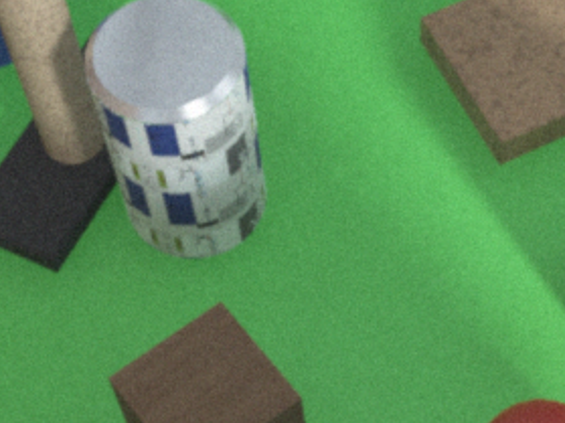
Operator: is the point at column 410, row 166 further away than 70 inches from cam
A. No B. Yes
Robot: A
Operator: From the camera's point of view, is the point at column 203, row 92 or the box at column 535, row 59 farther away?
A. the point at column 203, row 92 B. the box at column 535, row 59
Robot: B
Operator: Distance of the point at column 120, row 61 relative to the box at column 535, row 59?
A. 6.0 inches B. 8.6 inches
Robot: B
Operator: Could you estimate how far the point at column 118, row 88 is from the camera?
A. 17.5 inches B. 54.9 inches C. 37.5 inches D. 25.6 inches
Robot: D
Operator: Which would the camera see as farther away: the point at column 264, row 104 or the point at column 120, row 61?
A. the point at column 120, row 61 B. the point at column 264, row 104
Robot: B
Operator: Compute the depth of the cube at column 211, row 411 in camera coordinates.
A. 12.9 inches B. 25.4 inches
Robot: B
Operator: Say the depth of the point at column 104, row 120.
A. 26.3 inches B. 12.2 inches
Robot: A
Operator: From the camera, how far is the point at column 57, row 136?
A. 45.6 inches B. 29.2 inches
Robot: B
